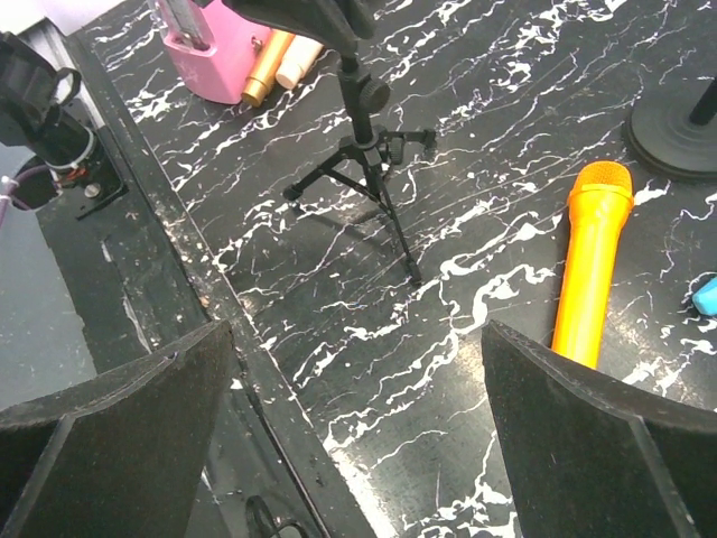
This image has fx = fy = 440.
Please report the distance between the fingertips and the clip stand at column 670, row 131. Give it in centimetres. 39.6 cm
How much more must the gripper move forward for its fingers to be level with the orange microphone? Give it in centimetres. 18.8 cm
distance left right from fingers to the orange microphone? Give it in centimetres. right: 19.4 cm
